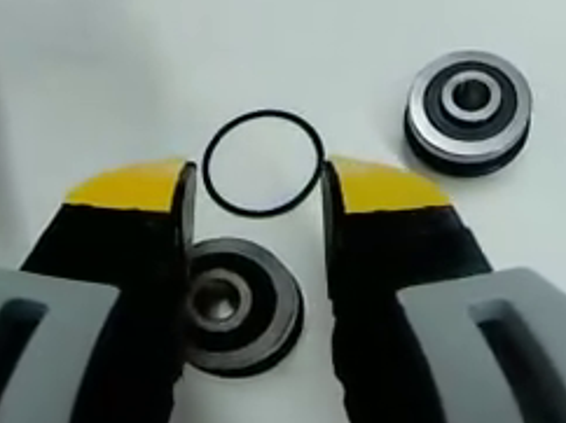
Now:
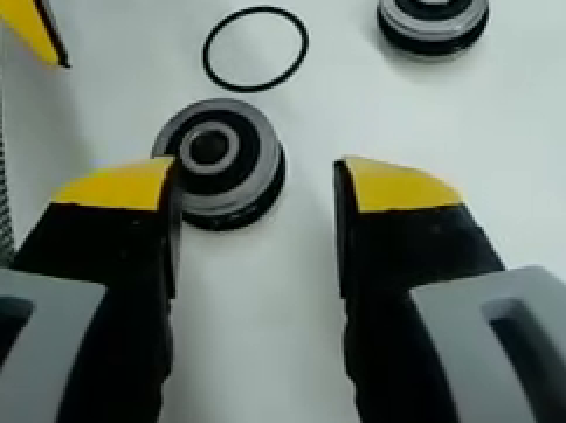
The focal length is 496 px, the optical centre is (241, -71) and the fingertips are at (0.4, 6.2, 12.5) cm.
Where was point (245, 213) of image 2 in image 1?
[263, 362]
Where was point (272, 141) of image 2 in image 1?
[287, 282]
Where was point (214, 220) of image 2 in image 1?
[230, 371]
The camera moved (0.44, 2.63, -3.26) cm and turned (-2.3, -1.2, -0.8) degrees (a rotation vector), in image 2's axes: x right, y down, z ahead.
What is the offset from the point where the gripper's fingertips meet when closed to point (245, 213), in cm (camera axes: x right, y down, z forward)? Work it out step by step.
In image 1: (263, 362)
Lens distortion: too large to triangulate
Depth ≈ 13.0 cm
Right of the camera ≈ 0.1 cm
Down from the camera ≈ 8.5 cm
From the fingertips = (right, down, depth) − fingertips = (0.1, 8.5, 13.0) − (0.4, 6.2, 12.5) = (-0.3, 2.3, 0.5) cm
Would closing now pinch that exact spot? no
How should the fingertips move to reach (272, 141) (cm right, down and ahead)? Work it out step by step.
In image 1: (287, 282)
Lens distortion: too large to triangulate
Depth ≈ 14.1 cm
Right of the camera ≈ 0.9 cm
Down from the camera ≈ 6.5 cm
From the fingertips = (right, down, depth) − fingertips = (0.9, 6.5, 14.1) − (0.4, 6.2, 12.5) = (0.5, 0.3, 1.6) cm
Would closing now pinch that exact spot? no
